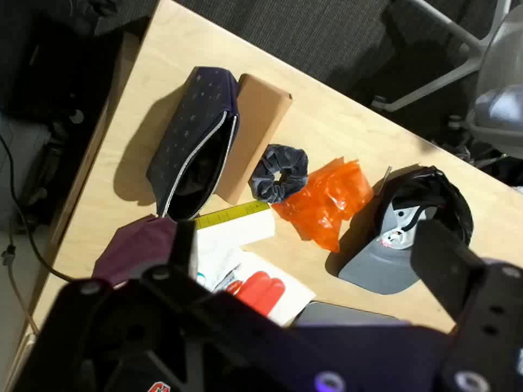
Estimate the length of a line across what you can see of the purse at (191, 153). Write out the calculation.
Physical size ≈ 19.0 cm
Edge pixels: (164, 217), (228, 70)
Size in the image = √((228 - 164)² + (217 - 70)²) = 160 px
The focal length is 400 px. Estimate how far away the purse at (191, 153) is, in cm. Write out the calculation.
Distance from the camera = focal length × physical size / size in the image = 400 × 19.0 / 160 = 47.5 cm
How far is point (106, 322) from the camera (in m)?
0.10
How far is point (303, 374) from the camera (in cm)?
7.1
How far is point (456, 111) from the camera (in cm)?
149.9
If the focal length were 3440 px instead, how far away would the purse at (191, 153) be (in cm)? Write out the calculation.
Distance from the camera = focal length × physical size / size in the image = 3440 × 19.0 / 160 = 408.5 cm
